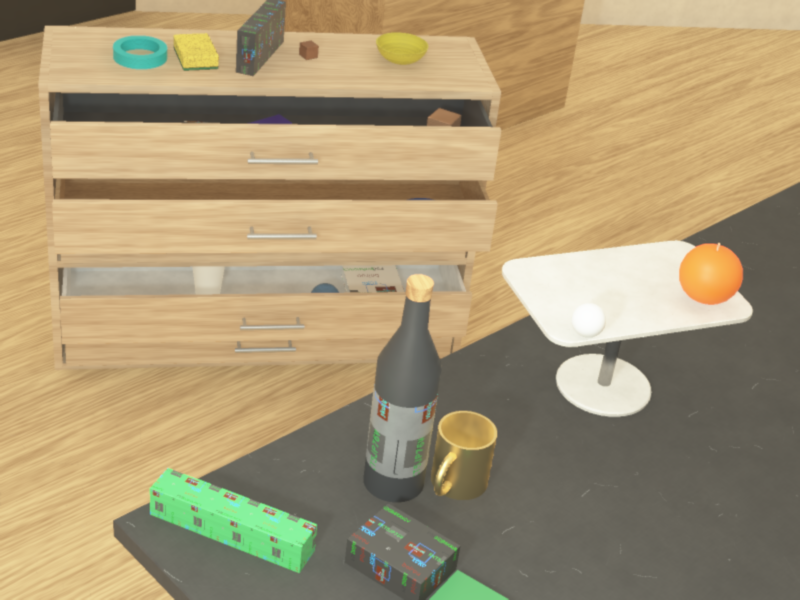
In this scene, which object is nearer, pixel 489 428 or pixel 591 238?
pixel 489 428

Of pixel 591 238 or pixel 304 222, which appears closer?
pixel 304 222

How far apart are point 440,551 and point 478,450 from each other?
14.4 cm

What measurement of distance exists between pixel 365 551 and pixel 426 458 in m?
0.161

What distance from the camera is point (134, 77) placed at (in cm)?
257.9

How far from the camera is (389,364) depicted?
1.535 meters

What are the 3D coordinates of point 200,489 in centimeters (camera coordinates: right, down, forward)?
(-23.2, 22.0, 155.8)

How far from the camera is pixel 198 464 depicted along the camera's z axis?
270.9cm

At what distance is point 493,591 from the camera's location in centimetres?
151.9

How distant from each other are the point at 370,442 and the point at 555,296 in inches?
12.66

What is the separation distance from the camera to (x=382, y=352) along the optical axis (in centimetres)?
155.3

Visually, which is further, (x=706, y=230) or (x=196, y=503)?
(x=706, y=230)

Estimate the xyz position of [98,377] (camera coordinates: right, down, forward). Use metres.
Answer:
(-0.653, 0.168, 2.901)

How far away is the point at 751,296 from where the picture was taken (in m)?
2.097

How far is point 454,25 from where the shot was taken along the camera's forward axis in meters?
3.652

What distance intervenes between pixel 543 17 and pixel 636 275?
225.5cm

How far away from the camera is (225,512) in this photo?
153.2 cm
